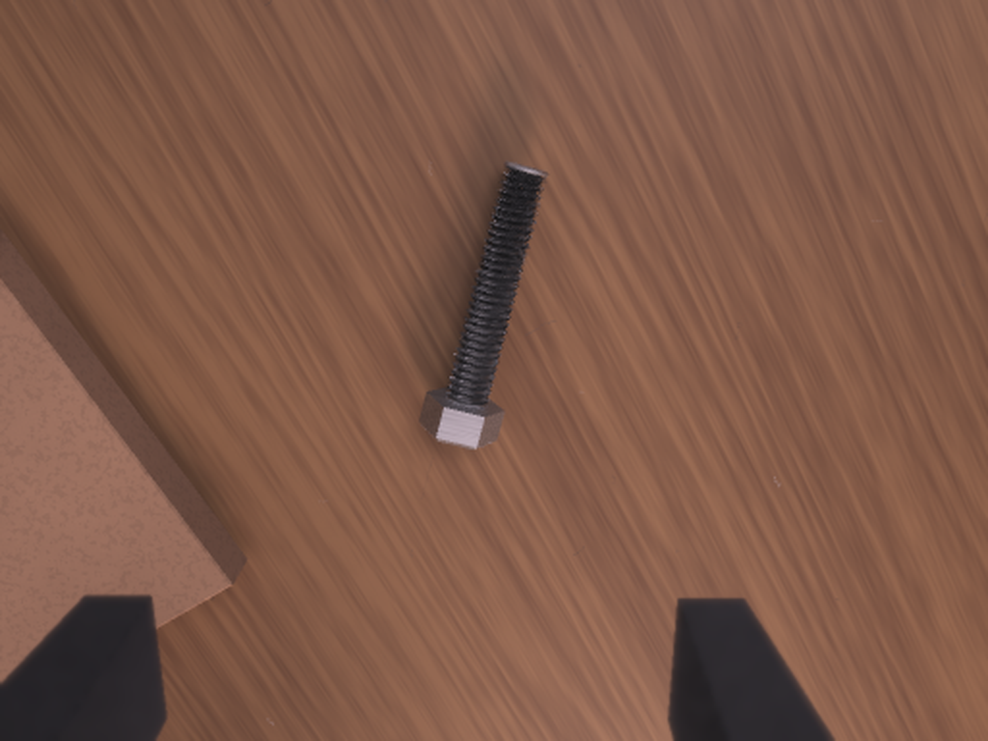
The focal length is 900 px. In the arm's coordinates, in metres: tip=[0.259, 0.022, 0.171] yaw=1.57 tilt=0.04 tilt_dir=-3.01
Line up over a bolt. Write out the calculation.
Bolt: pixel (487, 319)
Spot straight below the gripper: (470, 306)
Offset right in the picture ~ 0.006 m
Offset up in the picture ~ 0.000 m
Picture right, in the arm's axes = (cos(yaw), sin(yaw)) = (cos(1.57), sin(1.57)) = (0.001, 1.000)
Picture up, in the arm's axes = (-sin(yaw), cos(yaw)) = (-1.000, 0.001)
Move = offset right * picture right + offset up * picture up = 0.006 * (0.001, 1.000) + 0.000 * (-1.000, 0.001) = (0.000, 0.006) m
Goal = tip + move = (0.259, 0.022) + (0.000, 0.006) = (0.259, 0.028) m
Distance to move = sqrt(0.000**2 + 0.006**2) = 0.006 m
Lined up to begin with (within 0.02 m)? 0.006 < 0.02, so yes
